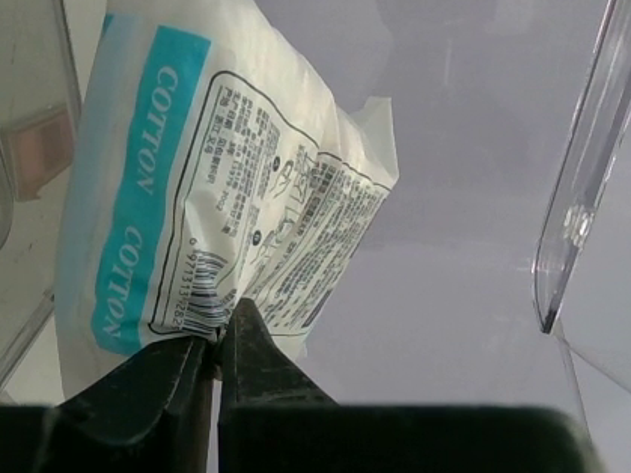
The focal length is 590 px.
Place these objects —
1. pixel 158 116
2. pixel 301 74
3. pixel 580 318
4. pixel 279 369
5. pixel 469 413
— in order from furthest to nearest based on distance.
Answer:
pixel 580 318 → pixel 301 74 → pixel 158 116 → pixel 279 369 → pixel 469 413

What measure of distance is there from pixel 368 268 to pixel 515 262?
6.68 inches

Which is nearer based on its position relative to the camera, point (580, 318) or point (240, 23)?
point (240, 23)

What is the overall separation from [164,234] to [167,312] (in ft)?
0.055

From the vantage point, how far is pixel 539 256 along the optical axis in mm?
716

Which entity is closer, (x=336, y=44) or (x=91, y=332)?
(x=91, y=332)

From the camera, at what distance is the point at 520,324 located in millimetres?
714

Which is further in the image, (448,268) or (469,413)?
(448,268)

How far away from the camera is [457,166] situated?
28.22 inches

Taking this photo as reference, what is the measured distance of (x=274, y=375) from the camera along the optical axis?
3.56 inches

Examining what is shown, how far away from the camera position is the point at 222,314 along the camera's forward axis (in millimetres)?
119

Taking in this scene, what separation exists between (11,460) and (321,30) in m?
0.738

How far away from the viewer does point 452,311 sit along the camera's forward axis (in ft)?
2.345

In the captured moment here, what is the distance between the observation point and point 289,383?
8.8 centimetres

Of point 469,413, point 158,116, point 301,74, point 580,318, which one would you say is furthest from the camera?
point 580,318

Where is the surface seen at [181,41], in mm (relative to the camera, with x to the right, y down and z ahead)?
(-27, -40, 118)

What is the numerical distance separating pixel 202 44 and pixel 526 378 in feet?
2.212

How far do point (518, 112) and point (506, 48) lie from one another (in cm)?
7.5

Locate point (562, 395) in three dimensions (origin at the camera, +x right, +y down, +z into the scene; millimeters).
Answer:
(277, 180, 702)

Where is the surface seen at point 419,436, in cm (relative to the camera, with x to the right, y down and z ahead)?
(0.6, 1.1, 3.4)

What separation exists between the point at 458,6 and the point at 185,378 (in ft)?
2.336

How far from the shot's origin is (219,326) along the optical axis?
114 mm

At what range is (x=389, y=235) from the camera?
718 mm
